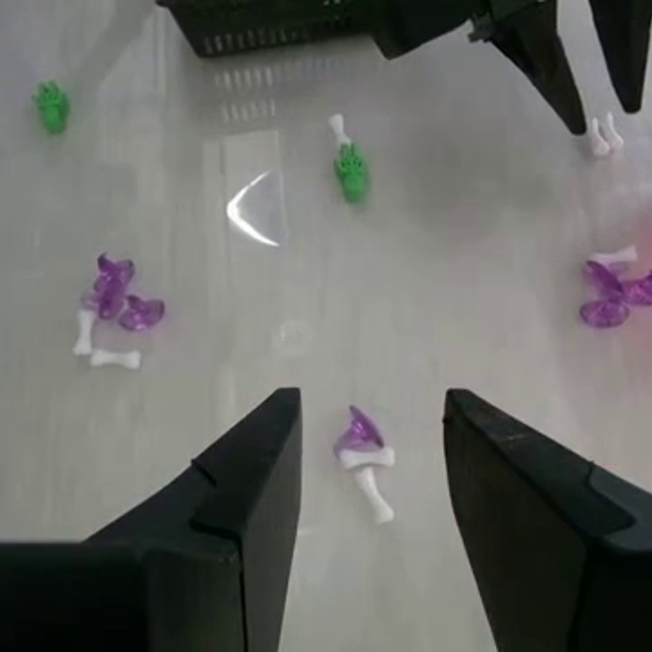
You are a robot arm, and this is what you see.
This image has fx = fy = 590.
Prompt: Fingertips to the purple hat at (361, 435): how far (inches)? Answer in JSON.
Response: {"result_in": 6.6}

